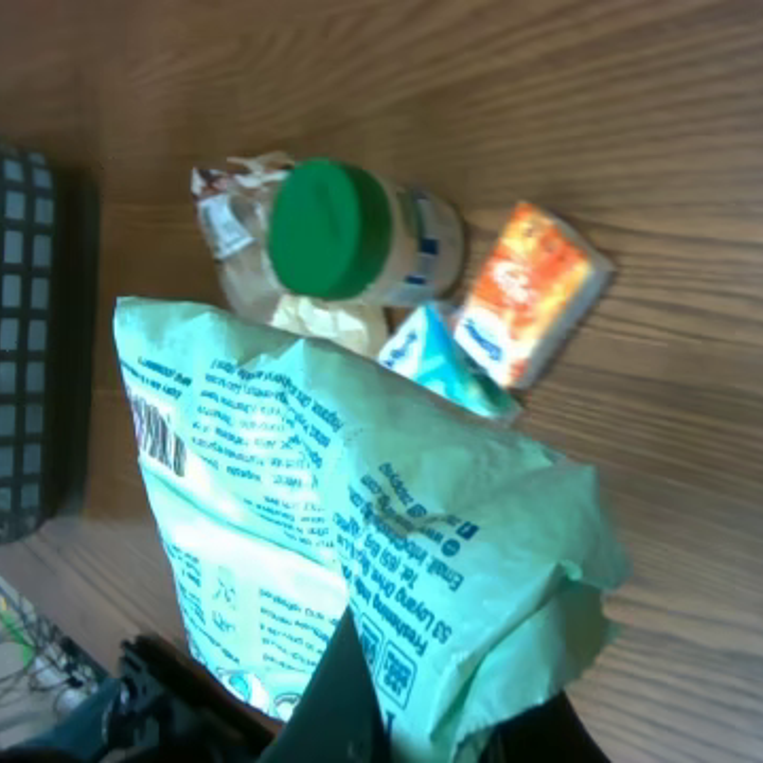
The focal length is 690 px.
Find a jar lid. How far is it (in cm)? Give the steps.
Pixel: (329, 242)
Edge pixels: (318, 297), (343, 164)
Size in the image = √((343 - 318)² + (297 - 164)²) = 135 px
Real size ≈ 6.2 cm
Depth = focal length · real size / size in the image = 690 · 6.2 / 135 = 31.7 cm
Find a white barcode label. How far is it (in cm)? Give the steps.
Pixel: (232, 236)
Edge pixels: (209, 197), (237, 252)
Size in the image = √((237 - 209)² + (252 - 197)²) = 62 px
Real size ≈ 3.9 cm
Depth = focal length · real size / size in the image = 690 · 3.9 / 62 = 43.4 cm
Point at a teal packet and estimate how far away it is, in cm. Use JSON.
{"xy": [344, 497], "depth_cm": 8.1}
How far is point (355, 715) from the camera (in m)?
0.06
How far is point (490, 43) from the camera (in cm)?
36.4
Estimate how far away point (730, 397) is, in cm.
29.2
